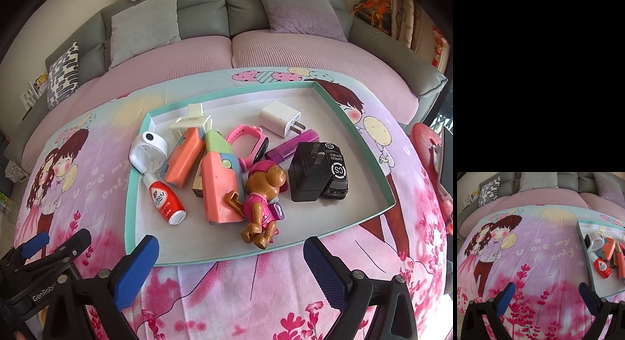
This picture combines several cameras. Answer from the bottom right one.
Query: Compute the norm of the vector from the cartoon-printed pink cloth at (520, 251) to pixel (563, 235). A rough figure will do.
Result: 13 cm
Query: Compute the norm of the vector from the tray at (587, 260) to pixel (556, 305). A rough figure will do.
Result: 12 cm
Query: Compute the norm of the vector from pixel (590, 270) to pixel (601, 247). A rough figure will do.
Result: 7 cm
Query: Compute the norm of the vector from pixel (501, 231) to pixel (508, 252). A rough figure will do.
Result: 11 cm
